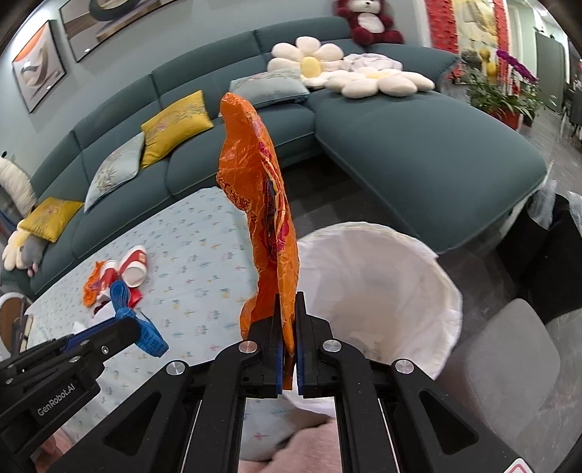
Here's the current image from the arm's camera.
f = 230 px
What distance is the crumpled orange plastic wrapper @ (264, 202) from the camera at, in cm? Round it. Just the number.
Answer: 12
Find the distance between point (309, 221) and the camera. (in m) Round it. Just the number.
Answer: 1.03
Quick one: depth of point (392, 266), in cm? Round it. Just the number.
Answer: 34
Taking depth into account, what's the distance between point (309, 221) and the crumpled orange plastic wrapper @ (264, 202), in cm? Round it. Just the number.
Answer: 91
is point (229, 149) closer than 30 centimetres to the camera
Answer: yes
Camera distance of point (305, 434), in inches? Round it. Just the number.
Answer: 7
